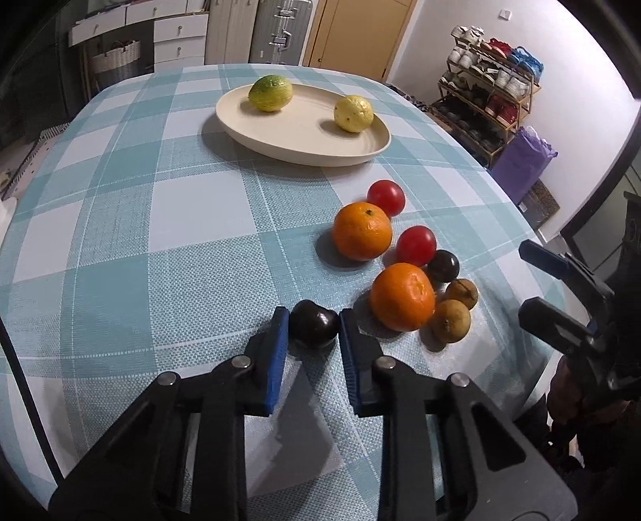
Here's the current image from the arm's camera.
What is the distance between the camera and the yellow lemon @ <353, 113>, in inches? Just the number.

10.7

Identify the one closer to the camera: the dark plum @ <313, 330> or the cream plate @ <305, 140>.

dark plum

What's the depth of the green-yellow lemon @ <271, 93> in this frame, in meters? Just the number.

0.264

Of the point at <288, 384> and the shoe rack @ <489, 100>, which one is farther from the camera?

shoe rack @ <489, 100>

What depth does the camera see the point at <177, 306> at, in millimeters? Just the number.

136

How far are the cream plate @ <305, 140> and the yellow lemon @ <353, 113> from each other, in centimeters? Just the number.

7.4

